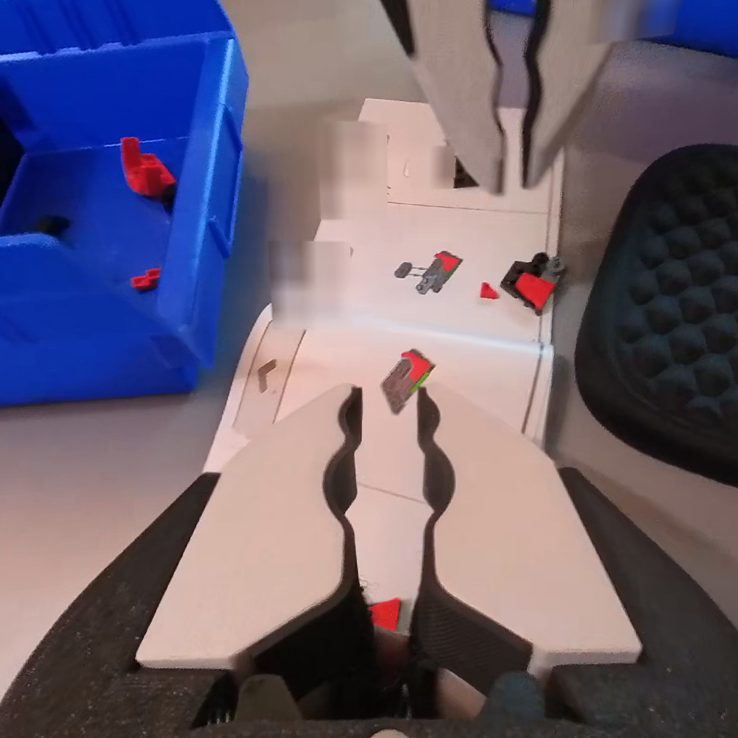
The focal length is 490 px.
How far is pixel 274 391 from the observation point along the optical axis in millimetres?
207

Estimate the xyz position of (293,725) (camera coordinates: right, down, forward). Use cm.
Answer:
(-0.8, 3.9, 4.9)

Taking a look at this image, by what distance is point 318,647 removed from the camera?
6.7cm

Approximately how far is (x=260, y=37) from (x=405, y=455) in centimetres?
35.9

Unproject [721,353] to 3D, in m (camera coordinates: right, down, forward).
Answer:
(0.142, -0.004, 0.192)

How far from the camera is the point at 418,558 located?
17.5 centimetres

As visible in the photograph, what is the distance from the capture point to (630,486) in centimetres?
18.3

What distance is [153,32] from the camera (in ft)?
0.951

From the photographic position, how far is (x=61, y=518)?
0.202 metres

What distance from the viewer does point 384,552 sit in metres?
0.177

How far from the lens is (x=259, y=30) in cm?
40.5

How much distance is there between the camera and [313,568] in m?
0.073

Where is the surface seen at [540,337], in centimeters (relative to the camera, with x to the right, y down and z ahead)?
(8.0, -1.2, 22.4)
